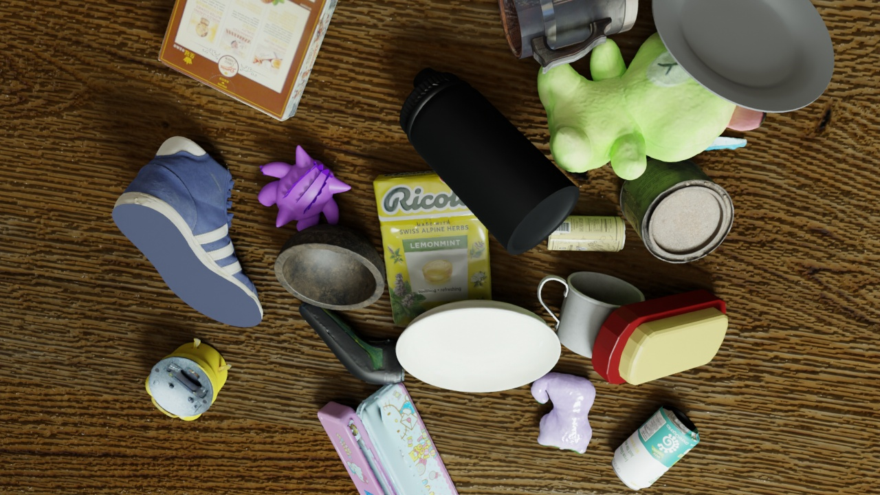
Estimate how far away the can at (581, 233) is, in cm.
68.5
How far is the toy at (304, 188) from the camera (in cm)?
69.3
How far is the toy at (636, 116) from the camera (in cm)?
60.5
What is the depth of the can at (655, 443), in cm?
75.2
